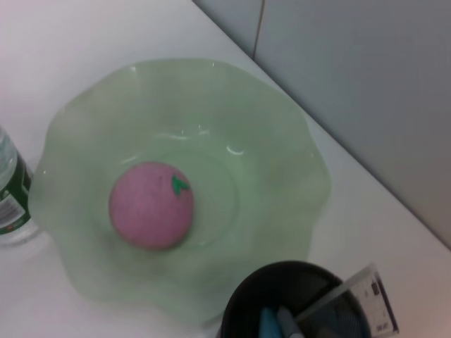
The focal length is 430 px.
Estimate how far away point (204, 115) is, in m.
0.383
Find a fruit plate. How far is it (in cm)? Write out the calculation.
Position in the image: (297, 163)
Edge pixels: (62, 260), (299, 107)
Size in the image = √((299 - 62)² + (260 - 107)²) = 282 px
Actual size ≈ 21.4 cm
Depth = focal length · actual size / size in the image = 430 · 21.4 / 282 = 32.6 cm
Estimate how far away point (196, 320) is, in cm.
31.6
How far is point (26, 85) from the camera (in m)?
0.407
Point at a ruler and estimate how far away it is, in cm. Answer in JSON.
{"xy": [352, 291], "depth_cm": 22.7}
